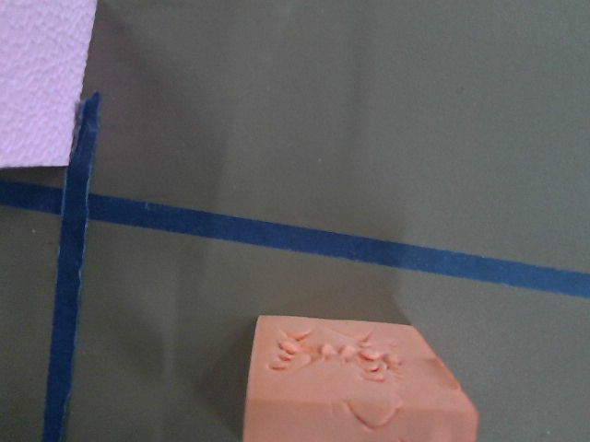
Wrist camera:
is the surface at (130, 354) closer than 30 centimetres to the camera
yes
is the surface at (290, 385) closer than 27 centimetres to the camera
yes
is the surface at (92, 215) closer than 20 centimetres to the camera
yes
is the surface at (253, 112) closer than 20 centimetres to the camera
yes
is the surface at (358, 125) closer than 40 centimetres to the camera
yes
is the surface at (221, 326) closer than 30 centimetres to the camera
yes
